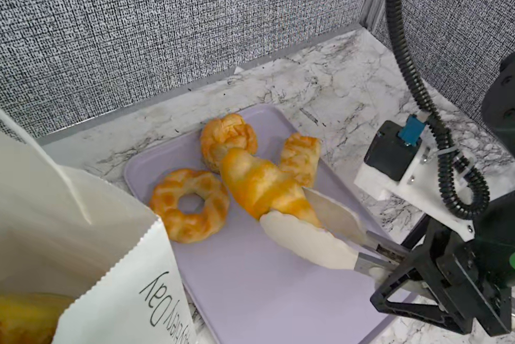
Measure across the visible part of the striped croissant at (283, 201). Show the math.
Actual size ≈ 10.6 cm
Endpoints: (221, 167), (319, 220)
Apparent size = sqrt((319 - 221)^2 + (220 - 167)^2) = 111 px
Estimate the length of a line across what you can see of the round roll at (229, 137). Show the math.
Actual size ≈ 8.2 cm
Endpoints: (201, 152), (252, 127)
Apparent size = sqrt((252 - 201)^2 + (152 - 127)^2) = 57 px
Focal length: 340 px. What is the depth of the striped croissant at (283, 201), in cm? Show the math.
Depth = focal length * actual size / apparent size = 340 * 10.6 / 111 = 32.5 cm
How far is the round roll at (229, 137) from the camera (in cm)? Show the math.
Depth = focal length * actual size / apparent size = 340 * 8.2 / 57 = 48.9 cm
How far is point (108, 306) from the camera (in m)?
0.162
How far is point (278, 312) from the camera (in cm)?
42.1
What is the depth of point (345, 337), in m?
0.420
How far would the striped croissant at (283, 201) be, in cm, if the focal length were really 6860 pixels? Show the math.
Depth = focal length * actual size / apparent size = 6860 * 10.6 / 111 = 655.1 cm
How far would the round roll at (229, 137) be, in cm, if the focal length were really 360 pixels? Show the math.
Depth = focal length * actual size / apparent size = 360 * 8.2 / 57 = 51.8 cm
